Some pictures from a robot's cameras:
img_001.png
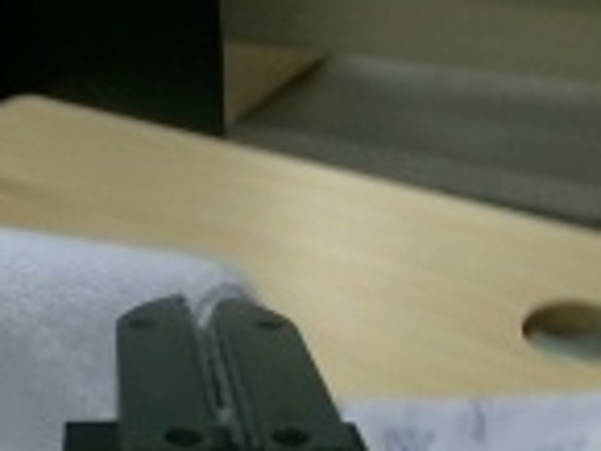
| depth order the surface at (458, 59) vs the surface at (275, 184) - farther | The surface at (458, 59). |
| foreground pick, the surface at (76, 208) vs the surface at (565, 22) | The surface at (76, 208). |
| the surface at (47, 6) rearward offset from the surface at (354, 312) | 82.4 centimeters. |
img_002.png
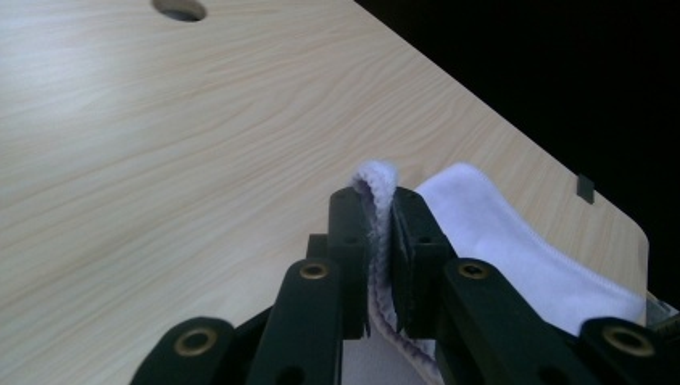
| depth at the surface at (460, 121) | 40.1 centimeters. |
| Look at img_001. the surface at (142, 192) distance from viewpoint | 63.4 centimeters. |
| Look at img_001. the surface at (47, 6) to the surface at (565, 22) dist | 79.5 centimeters. |
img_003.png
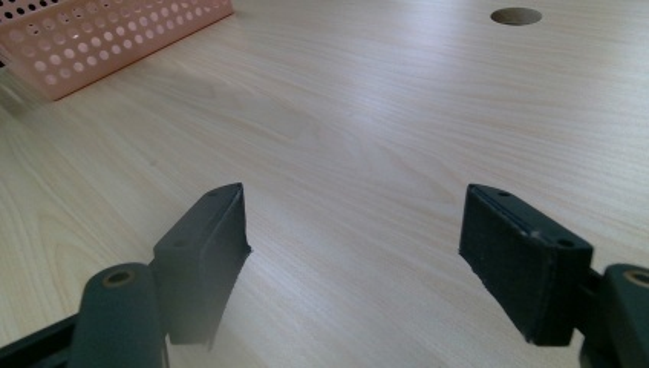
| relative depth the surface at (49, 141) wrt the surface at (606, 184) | 11.8 centimeters. |
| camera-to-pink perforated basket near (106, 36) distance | 37.5 centimeters. |
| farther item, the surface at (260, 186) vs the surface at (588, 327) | The surface at (260, 186). |
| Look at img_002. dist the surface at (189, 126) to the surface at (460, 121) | 29.0 centimeters. |
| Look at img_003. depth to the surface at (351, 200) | 20.7 centimeters. |
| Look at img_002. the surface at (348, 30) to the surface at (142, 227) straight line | 34.9 centimeters. |
